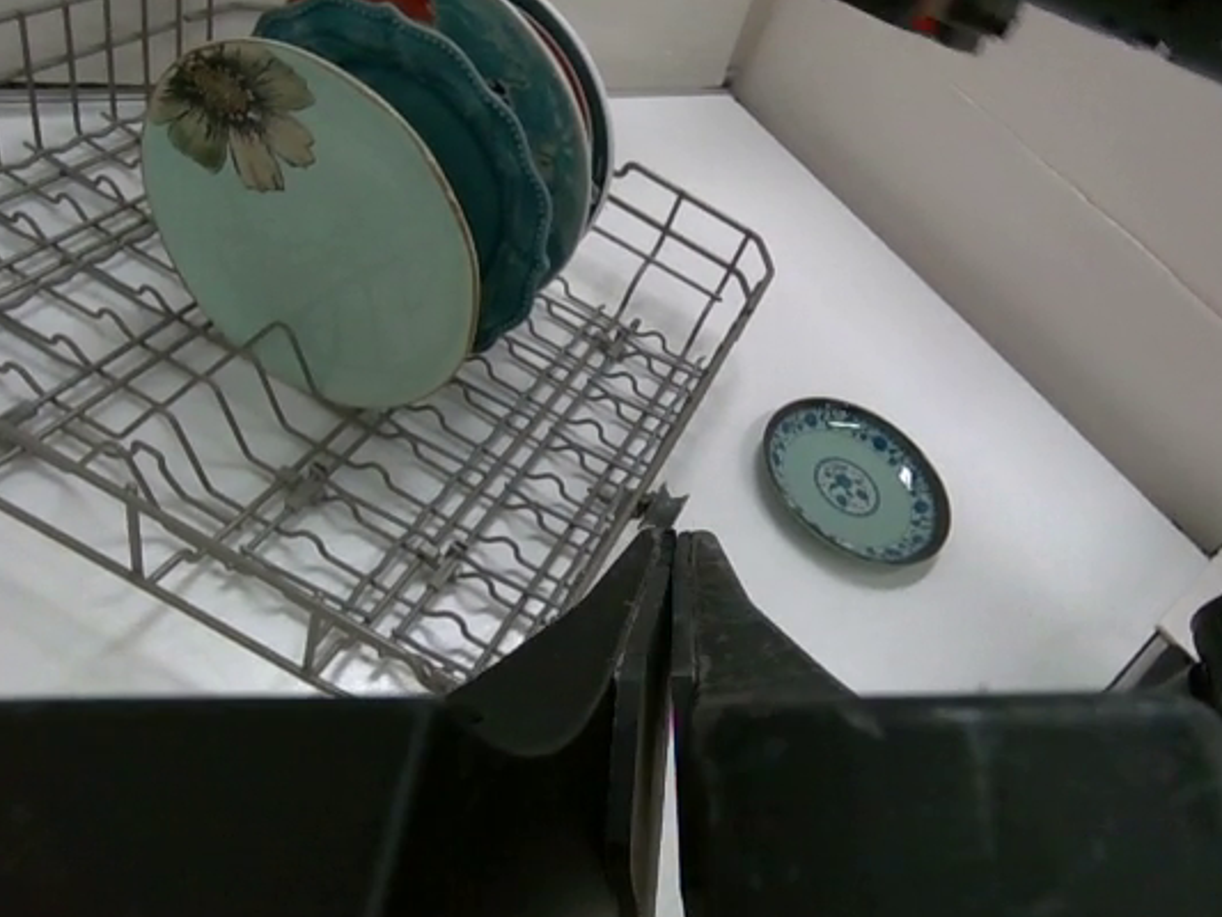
Operator: Looking at the floral plate located at (847,473), how wide is it? A rough figure will do.
Robot: 150 millimetres
Operator: Is it the floral plate located at (847,473) or the rack located at (388,549) that's farther from the camera?
Robot: the floral plate
